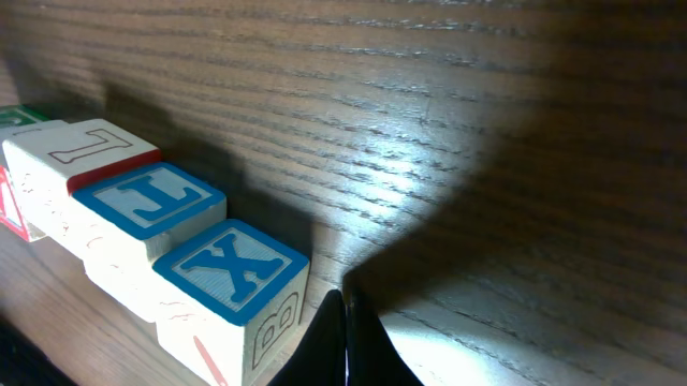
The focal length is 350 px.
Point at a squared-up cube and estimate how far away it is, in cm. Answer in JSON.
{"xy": [232, 273], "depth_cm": 8.9}
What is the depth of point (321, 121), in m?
0.08
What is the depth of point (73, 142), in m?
0.11
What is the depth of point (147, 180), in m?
0.10
